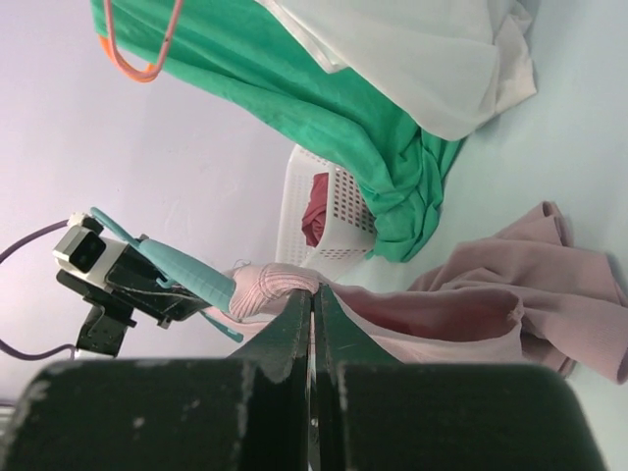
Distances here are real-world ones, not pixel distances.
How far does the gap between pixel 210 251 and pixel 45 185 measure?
0.370 meters

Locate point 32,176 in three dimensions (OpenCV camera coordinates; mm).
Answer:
(-599, -130, 795)

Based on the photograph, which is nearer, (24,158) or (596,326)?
(596,326)

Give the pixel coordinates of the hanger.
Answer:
(182, 270)

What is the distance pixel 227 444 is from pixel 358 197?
583 mm

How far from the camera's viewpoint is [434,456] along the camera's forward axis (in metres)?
0.029

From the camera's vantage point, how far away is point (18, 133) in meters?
0.777

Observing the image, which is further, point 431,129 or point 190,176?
point 190,176

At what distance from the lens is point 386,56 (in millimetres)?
336

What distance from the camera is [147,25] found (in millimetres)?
384

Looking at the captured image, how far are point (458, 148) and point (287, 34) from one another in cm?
24.6

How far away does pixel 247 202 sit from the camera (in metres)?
0.938

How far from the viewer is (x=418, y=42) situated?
1.121ft

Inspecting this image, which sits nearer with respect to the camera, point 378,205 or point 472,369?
point 472,369

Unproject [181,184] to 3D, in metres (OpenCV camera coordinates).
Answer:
(-0.318, -0.123, 0.887)

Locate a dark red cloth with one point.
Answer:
[319, 216]

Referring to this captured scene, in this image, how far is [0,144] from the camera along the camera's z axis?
771 millimetres

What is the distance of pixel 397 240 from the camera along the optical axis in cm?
53.5

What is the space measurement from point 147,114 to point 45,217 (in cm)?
31.0
